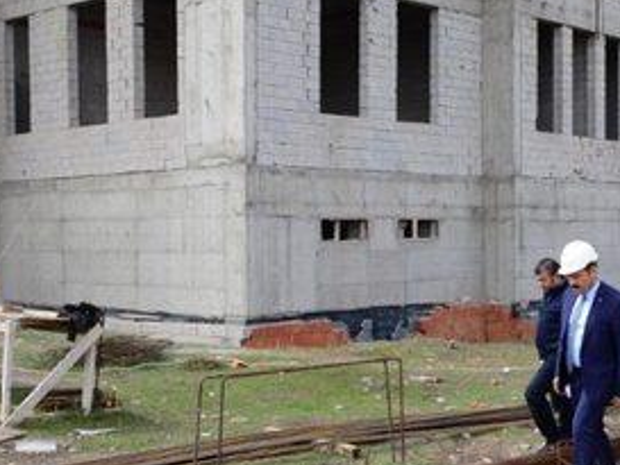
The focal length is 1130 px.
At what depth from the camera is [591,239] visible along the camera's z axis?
69.9ft

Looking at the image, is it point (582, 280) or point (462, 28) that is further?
point (462, 28)

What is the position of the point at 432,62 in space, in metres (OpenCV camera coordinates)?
(2.10, -2.90, 19.23)

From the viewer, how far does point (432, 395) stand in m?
12.9

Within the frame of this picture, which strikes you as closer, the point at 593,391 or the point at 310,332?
the point at 593,391

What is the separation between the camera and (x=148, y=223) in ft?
59.1

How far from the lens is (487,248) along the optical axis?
19855 mm

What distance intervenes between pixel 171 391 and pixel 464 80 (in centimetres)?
908

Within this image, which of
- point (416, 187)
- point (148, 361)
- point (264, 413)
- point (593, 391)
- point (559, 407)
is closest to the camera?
point (593, 391)

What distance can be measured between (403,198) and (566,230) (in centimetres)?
379

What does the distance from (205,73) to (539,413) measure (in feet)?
30.9

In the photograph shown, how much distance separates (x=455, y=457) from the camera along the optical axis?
9.67 m

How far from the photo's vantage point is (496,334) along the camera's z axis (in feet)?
60.6

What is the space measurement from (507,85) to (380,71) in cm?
259

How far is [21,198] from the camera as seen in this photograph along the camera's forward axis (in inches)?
825

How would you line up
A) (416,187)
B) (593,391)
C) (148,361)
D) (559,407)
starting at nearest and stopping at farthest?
(593,391), (559,407), (148,361), (416,187)

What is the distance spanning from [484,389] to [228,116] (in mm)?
5740

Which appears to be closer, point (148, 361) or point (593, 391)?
point (593, 391)

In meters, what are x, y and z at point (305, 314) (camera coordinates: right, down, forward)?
(-0.06, 1.25, 17.18)

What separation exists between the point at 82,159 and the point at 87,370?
8.71 metres

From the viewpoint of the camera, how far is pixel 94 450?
32.3ft

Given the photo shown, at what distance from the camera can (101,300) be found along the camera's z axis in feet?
62.5

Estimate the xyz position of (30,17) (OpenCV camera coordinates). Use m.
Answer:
(-4.96, -3.83, 20.61)
